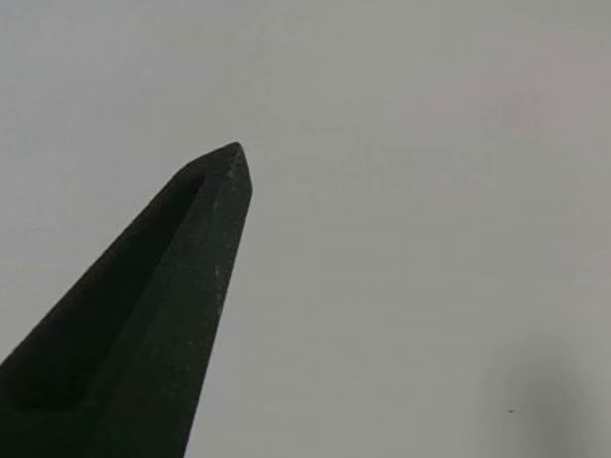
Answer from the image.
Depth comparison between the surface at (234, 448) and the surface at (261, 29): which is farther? The surface at (261, 29).
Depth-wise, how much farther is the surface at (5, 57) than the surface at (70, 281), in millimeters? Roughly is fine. Approx. 88mm.
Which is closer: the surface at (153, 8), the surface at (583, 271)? The surface at (583, 271).
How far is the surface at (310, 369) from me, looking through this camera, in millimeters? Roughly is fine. Approx. 210mm.
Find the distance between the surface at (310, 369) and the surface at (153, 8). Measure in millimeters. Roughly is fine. Approx. 195mm.
